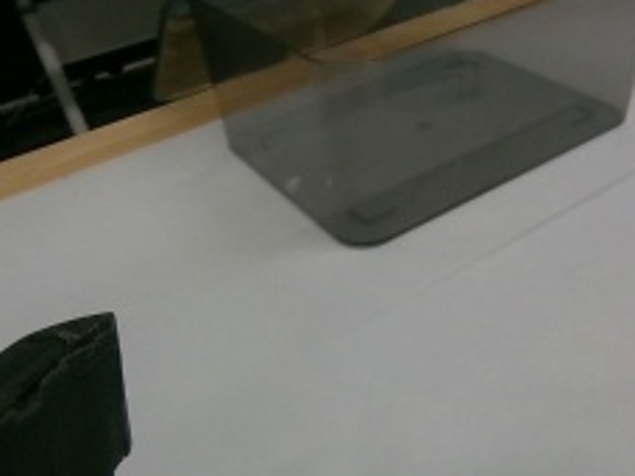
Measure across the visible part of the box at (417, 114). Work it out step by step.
Physical span ≈ 25.1 cm
Opposite edges: (224, 114), (625, 114)
Apparent span = 625 − 224 = 401 px
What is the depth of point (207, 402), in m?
0.258
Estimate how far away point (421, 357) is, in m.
0.267
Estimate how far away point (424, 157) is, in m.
0.306
